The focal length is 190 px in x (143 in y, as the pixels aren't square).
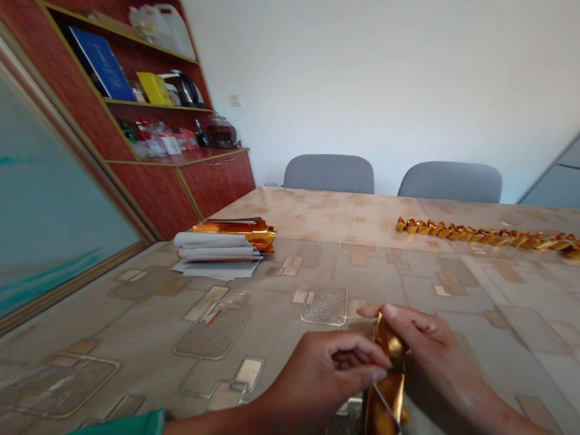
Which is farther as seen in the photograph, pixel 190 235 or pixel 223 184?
pixel 223 184

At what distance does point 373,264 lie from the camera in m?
0.36

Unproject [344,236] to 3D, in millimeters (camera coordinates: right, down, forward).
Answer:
(135, 64, 461)

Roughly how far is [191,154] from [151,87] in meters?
0.54

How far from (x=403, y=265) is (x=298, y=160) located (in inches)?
27.26

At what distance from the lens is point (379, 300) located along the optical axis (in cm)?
28.9

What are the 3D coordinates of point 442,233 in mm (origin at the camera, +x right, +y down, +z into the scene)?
(385, 56, 413)

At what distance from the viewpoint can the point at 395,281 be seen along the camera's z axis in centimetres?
31.5

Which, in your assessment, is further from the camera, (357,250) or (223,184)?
(223,184)

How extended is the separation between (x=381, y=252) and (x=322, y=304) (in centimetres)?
19.5

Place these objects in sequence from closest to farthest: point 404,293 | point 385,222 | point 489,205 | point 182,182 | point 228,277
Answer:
point 404,293, point 228,277, point 385,222, point 489,205, point 182,182

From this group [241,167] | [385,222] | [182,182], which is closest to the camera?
[385,222]

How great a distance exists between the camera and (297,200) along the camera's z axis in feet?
2.29

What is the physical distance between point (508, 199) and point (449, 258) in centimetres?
170.0

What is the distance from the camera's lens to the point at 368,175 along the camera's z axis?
802 millimetres

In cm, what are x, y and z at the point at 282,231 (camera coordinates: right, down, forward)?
(-1.5, 4.7, 50.8)

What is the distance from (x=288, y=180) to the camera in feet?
2.82

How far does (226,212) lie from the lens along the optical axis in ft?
2.05

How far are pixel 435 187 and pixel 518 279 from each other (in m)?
0.52

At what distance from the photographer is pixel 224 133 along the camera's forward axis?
160.5cm

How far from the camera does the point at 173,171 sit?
1221mm

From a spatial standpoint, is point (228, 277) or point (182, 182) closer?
point (228, 277)

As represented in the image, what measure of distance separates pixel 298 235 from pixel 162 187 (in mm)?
1148
